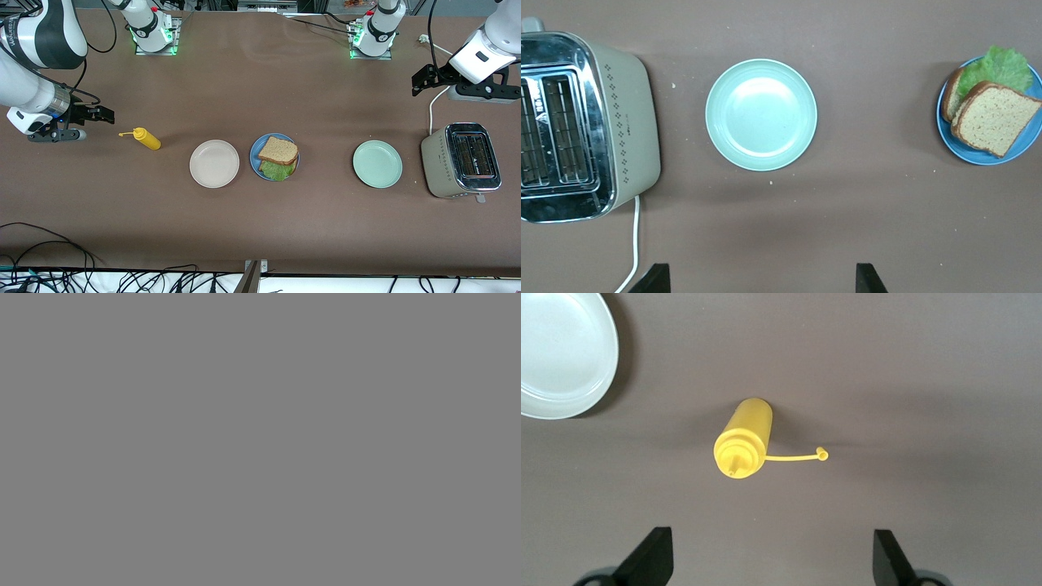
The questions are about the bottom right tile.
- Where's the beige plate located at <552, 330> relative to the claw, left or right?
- My answer: left.
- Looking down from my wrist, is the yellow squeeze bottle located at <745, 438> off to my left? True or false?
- True.
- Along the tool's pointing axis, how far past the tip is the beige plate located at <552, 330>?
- Estimated 0.272m.
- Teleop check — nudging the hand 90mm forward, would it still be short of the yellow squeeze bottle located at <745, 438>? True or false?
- True.
